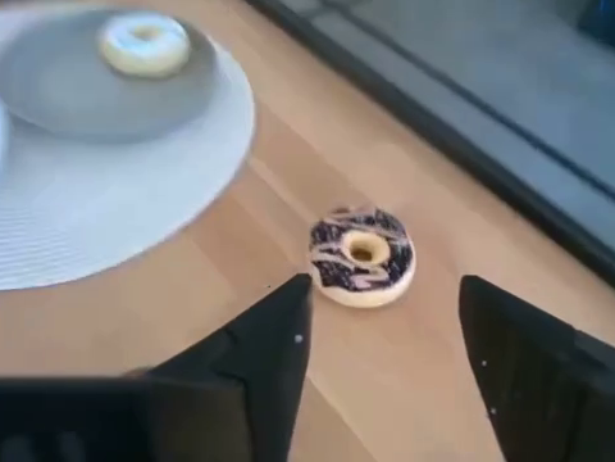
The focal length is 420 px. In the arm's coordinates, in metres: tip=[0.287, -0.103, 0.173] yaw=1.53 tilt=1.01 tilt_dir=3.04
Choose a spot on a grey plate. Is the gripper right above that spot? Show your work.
Grey plate: pixel (71, 84)
Spot straight below the gripper: (339, 440)
Offset right in the image ~ -0.265 m
Offset up in the image ~ 0.295 m
Image right, in the arm's axes = (cos(yaw), sin(yaw)) = (cos(1.53), sin(1.53)) = (0.041, 0.999)
Image up, in the arm's axes = (-sin(yaw), cos(yaw)) = (-0.999, 0.041)
Move = offset right * image right + offset up * image up = -0.265 * (0.041, 0.999) + 0.295 * (-0.999, 0.041) = (-0.306, -0.253) m
Goal = tip + move = (0.287, -0.103) + (-0.306, -0.253) = (-0.019, -0.356) m
Distance to move = sqrt((-0.306)**2 + (-0.253)**2) = 0.397 m
Lined up (within 0.02 m)? 0.397 >= 0.02, so no
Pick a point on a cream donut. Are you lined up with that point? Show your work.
Cream donut: pixel (145, 41)
Spot straight below the gripper: (339, 440)
Offset right in the image ~ -0.202 m
Offset up in the image ~ 0.338 m
Image right, in the arm's axes = (cos(yaw), sin(yaw)) = (cos(1.53), sin(1.53)) = (0.041, 0.999)
Image up, in the arm's axes = (-sin(yaw), cos(yaw)) = (-0.999, 0.041)
Move = offset right * image right + offset up * image up = -0.202 * (0.041, 0.999) + 0.338 * (-0.999, 0.041) = (-0.346, -0.188) m
Goal = tip + move = (0.287, -0.103) + (-0.346, -0.188) = (-0.059, -0.291) m
Distance to move = sqrt((-0.346)**2 + (-0.188)**2) = 0.394 m
Lined up (within 0.02 m)? 0.394 >= 0.02, so no
